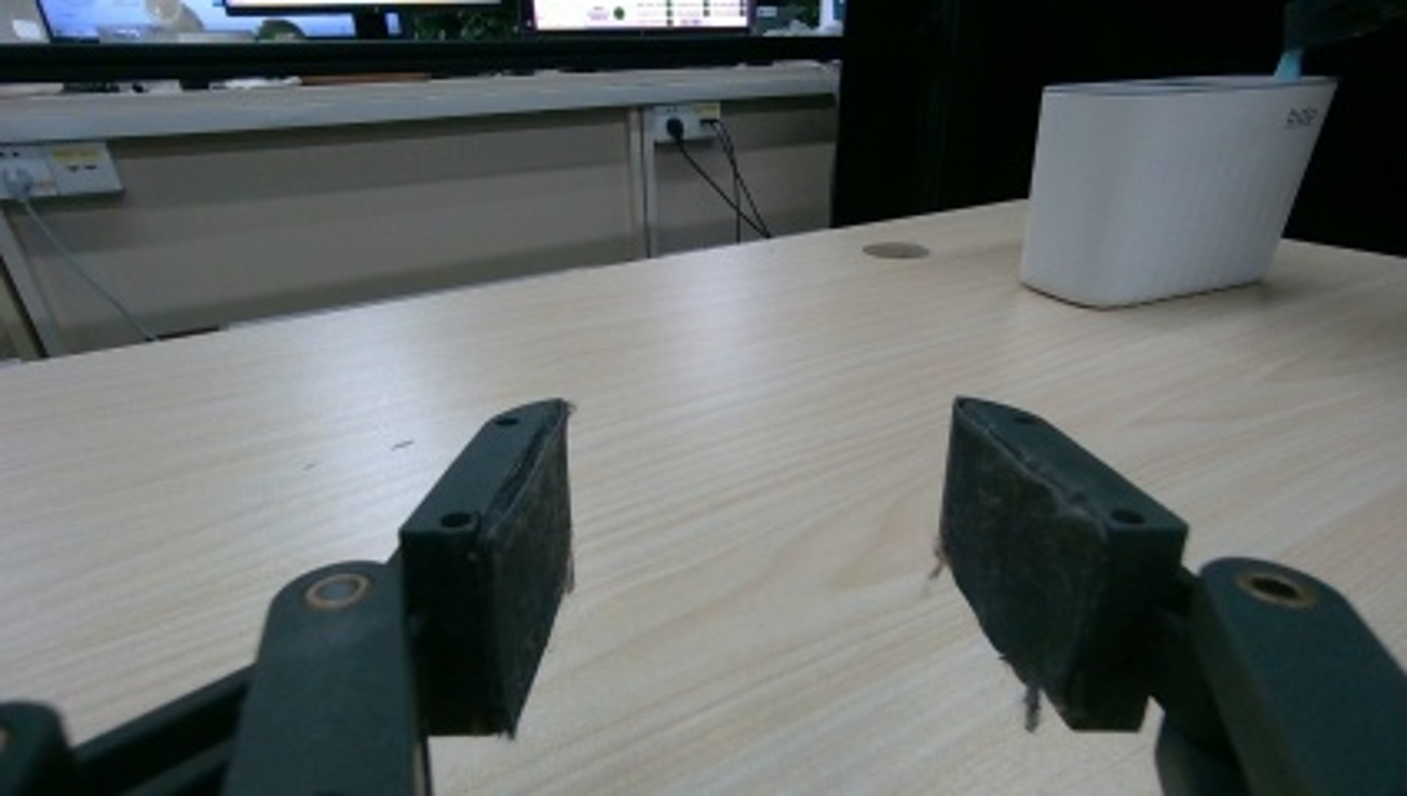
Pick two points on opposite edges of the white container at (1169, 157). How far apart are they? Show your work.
Real size ≈ 14.6 cm
Edge pixels: (1033, 192), (1295, 192)
Size in the image = 1295 − 1033 = 262 px
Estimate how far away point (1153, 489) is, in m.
0.236
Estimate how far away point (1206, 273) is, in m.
0.406
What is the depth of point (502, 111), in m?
1.443
